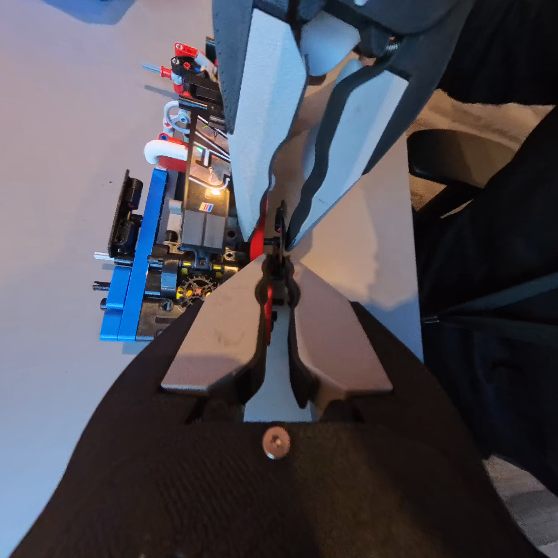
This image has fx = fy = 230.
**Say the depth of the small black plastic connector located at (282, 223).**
6.0 in.

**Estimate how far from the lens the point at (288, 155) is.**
It's roughly 9.2 in from the lens.

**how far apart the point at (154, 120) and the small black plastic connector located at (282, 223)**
Straight line: 6.0 in.

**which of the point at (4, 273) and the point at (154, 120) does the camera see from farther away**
The more distant is the point at (154, 120).

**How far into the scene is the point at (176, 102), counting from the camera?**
Around 6.1 in.

